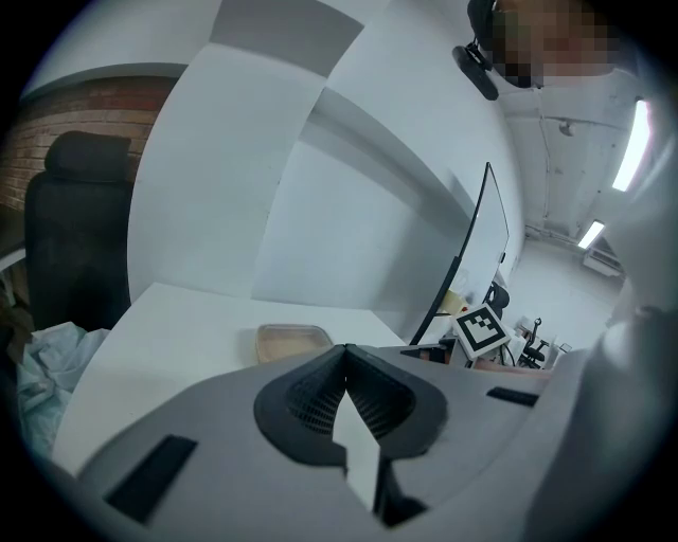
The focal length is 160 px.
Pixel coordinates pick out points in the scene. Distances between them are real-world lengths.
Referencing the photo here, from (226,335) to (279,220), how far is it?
1.439 feet

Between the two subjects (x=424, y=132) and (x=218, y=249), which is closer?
(x=218, y=249)

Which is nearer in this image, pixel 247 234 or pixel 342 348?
pixel 342 348

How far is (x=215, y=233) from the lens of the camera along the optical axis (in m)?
0.351

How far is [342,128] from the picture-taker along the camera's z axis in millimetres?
534

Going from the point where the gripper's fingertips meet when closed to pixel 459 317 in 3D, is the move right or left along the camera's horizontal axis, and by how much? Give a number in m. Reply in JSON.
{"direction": "right", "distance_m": 0.152}

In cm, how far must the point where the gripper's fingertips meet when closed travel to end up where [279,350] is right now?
23.0

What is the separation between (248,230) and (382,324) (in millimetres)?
586

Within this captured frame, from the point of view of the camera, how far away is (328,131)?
0.520 m

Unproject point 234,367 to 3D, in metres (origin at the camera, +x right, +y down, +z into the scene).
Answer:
(-0.189, 0.177, 0.229)

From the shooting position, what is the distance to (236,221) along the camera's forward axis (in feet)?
1.203

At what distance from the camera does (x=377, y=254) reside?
2.765ft

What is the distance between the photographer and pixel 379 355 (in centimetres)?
8.9

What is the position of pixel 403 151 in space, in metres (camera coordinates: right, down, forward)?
(0.268, -0.505, 0.567)

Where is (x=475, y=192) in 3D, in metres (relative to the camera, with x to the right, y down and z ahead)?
(0.912, -0.526, 0.829)

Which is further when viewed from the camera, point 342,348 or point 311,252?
point 311,252

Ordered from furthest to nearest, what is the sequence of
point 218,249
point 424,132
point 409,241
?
point 409,241 → point 424,132 → point 218,249

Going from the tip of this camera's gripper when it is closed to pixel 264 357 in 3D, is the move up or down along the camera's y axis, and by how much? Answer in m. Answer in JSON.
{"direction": "down", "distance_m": 0.100}

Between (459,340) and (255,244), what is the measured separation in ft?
1.576

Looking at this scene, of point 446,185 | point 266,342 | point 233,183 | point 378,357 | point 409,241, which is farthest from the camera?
point 409,241

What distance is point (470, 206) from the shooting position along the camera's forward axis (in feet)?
2.790

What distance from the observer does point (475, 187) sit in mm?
816

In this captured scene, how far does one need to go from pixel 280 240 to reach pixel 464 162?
43.43 inches

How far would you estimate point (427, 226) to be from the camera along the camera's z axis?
36.97 inches

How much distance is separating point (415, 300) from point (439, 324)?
2.299ft

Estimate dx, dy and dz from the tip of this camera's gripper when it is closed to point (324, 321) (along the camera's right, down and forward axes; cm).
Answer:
(-5.9, 11.6, 39.3)

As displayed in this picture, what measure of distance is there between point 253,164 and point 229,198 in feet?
0.348
